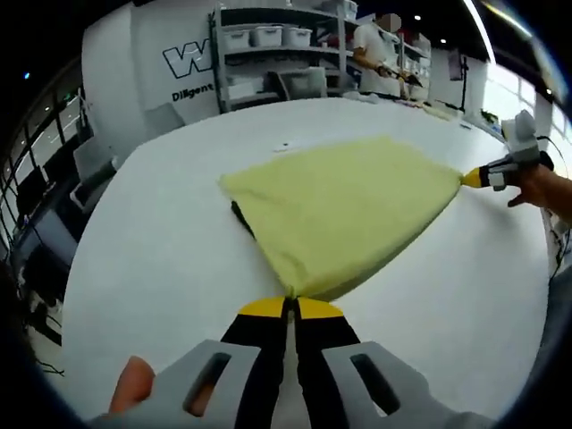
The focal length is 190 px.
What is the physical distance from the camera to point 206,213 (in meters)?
0.221

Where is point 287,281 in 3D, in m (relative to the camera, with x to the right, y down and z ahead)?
(-0.002, 0.049, 0.132)

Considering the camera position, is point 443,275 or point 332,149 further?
point 332,149

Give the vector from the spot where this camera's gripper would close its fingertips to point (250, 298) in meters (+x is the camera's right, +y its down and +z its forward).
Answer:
(-0.029, 0.017, 0.013)

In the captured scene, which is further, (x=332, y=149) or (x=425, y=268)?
(x=332, y=149)

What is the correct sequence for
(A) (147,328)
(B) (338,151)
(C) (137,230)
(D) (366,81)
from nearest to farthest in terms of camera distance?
(A) (147,328) < (C) (137,230) < (B) (338,151) < (D) (366,81)

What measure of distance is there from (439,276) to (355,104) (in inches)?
36.23

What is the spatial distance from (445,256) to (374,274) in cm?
8.9

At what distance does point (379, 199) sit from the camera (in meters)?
0.202

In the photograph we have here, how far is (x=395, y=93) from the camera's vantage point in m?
1.086

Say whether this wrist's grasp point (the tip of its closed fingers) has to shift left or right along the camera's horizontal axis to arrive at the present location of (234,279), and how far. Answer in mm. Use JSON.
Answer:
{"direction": "left", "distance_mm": 45}

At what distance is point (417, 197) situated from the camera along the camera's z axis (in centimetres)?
21.0

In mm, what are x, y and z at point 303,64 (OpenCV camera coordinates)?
(191, -2189, 2150)

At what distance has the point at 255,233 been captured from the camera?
0.585 feet

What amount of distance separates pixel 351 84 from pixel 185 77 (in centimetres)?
244.3

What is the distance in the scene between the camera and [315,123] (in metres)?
0.480

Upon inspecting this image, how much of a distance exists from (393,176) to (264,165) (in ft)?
0.636

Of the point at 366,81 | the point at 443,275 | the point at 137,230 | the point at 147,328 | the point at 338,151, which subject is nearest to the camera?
the point at 147,328

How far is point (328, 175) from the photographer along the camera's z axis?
0.795 ft

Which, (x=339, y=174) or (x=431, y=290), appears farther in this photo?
(x=339, y=174)

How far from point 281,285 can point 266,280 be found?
13mm

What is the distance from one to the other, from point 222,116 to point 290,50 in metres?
1.740

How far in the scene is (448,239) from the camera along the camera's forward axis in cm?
15.9

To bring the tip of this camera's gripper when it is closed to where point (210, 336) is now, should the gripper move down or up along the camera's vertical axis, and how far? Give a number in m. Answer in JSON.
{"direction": "down", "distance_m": 0.042}

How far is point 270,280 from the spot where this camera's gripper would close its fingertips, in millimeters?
29

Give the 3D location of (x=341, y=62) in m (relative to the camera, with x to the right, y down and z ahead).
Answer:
(0.645, -1.904, 1.749)

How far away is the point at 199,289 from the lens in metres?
0.143
